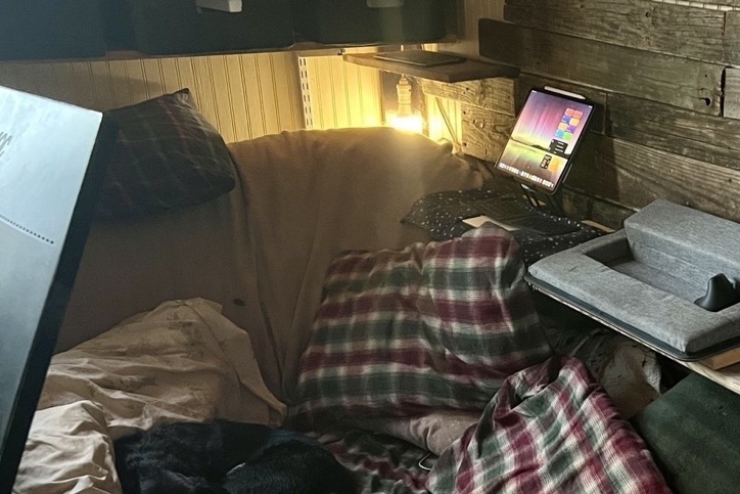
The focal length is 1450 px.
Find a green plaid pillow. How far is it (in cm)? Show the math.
Location: (420, 330)
Opposite edges: (298, 378), (527, 288)
Size in pixels = √((527 − 298)² + (378 − 288)²) = 246 px
Actual size ≈ 50.0 cm
Distance = focal length × actual size ÷ size in pixels = 1450 × 50.0 ÷ 246 = 294.7 cm
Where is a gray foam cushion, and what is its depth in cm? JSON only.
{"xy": [665, 297], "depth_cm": 241.3}
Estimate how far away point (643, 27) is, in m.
2.681
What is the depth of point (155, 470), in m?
2.650
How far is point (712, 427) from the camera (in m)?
2.416
